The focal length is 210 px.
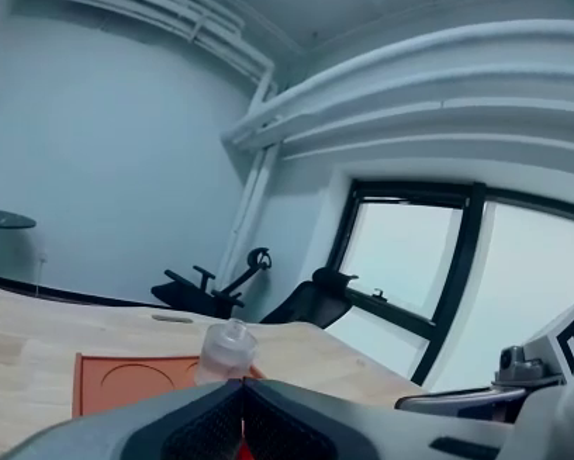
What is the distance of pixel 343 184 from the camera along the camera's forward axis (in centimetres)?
175.4

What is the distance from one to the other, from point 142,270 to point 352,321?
1.908 m

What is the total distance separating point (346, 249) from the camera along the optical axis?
173.3cm

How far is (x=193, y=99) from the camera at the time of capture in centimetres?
192.0

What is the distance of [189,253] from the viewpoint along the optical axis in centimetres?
201.4

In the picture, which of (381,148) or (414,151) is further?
(381,148)

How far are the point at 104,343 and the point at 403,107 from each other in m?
1.690

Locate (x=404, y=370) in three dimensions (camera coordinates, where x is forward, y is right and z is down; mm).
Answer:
(1101, 769, 807)

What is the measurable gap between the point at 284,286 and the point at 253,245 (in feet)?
1.952

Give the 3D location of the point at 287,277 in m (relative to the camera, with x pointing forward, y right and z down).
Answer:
(1.619, 0.012, 0.364)

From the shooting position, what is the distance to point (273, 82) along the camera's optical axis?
211.4 centimetres

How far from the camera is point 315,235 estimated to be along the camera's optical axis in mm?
1609

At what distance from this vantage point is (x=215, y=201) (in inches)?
85.51

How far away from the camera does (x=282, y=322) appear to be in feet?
3.972

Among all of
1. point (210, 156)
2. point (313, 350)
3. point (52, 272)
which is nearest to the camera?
point (313, 350)

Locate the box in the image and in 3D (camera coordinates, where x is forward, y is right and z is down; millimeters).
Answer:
[131,379], at (154, -165, 161)

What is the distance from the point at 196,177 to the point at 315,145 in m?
1.163

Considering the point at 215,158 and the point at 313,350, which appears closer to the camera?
the point at 313,350
